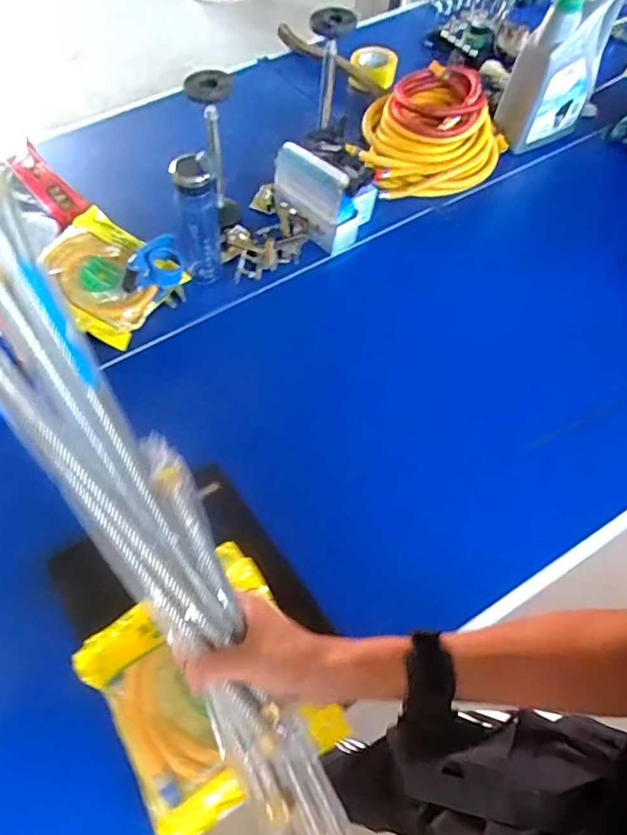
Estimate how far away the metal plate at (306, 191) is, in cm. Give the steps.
Edges: (287, 142), (336, 252)
Real size ≈ 25.1 cm
Size in pixels = √((336 − 287)² + (252 − 142)²) = 120 px
Focal length ≈ 510 px
Depth = focal length × real size ÷ size in pixels = 510 × 25.1 ÷ 120 = 106.7 cm
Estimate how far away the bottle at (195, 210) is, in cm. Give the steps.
Edges: (188, 153), (208, 282)
Real size ≈ 25.1 cm
Size in pixels = √((208 − 188)² + (282 − 153)²) = 131 px
Depth = focal length × real size ÷ size in pixels = 510 × 25.1 ÷ 131 = 97.7 cm
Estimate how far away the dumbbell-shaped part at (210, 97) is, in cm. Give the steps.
Edges: (212, 68), (221, 230)
Real size ≈ 33.5 cm
Size in pixels = √((221 − 212)² + (230 − 68)²) = 162 px
Depth = focal length × real size ÷ size in pixels = 510 × 33.5 ÷ 162 = 105.5 cm
